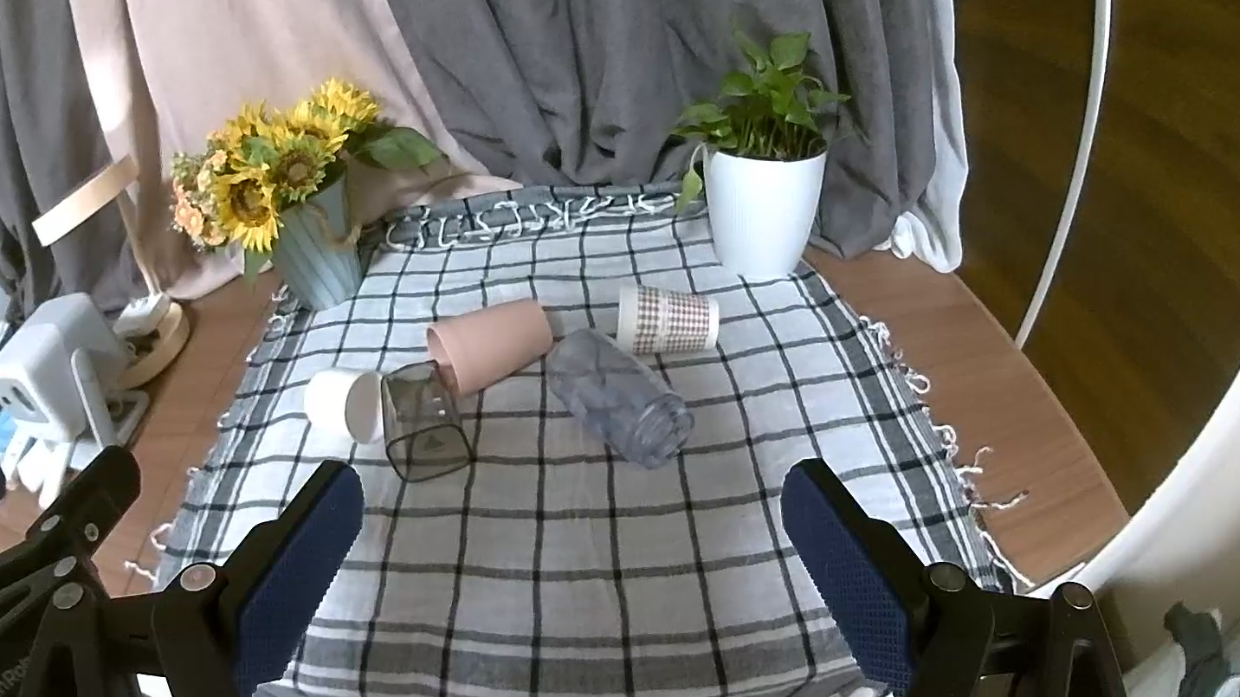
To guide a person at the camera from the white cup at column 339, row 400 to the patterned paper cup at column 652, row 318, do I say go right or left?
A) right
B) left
A)
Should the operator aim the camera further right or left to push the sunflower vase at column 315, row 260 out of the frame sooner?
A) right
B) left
A)
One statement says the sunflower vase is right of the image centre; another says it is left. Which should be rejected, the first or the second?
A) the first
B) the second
A)
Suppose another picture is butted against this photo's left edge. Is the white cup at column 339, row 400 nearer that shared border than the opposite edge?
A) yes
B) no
A)
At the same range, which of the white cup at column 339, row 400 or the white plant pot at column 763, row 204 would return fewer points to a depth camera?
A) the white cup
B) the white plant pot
A)
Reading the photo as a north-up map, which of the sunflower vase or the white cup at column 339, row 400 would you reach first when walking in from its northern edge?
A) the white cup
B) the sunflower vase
B)
